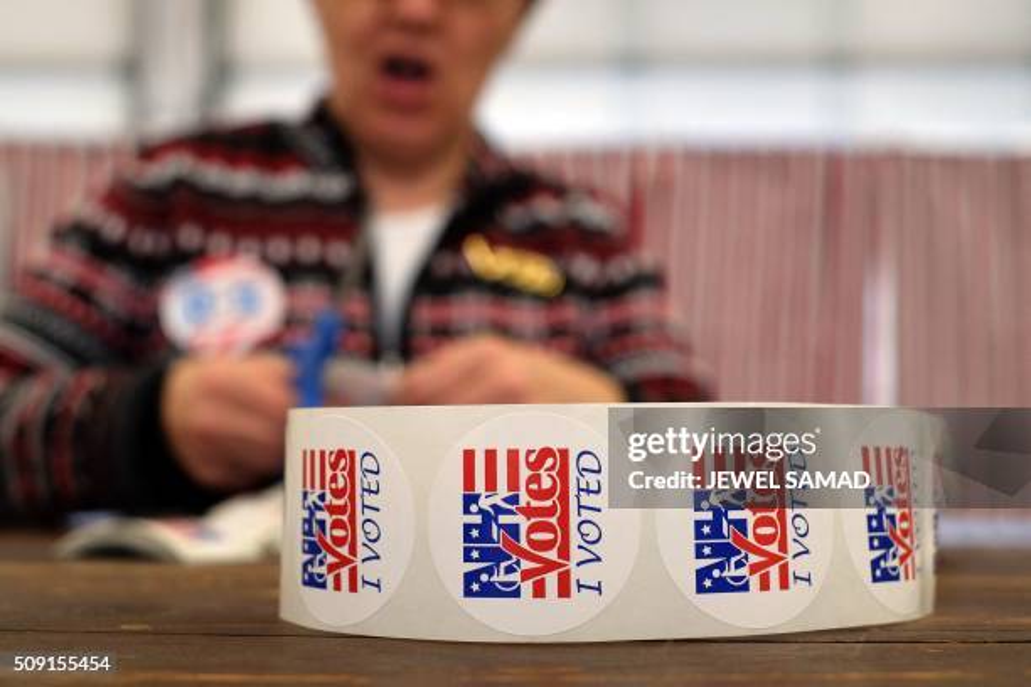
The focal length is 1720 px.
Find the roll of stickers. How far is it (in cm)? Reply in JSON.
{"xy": [578, 543], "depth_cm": 39.6}
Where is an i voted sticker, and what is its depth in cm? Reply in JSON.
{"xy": [531, 526], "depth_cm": 39.6}
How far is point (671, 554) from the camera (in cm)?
39.8
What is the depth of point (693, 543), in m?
0.398
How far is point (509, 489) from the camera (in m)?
0.398
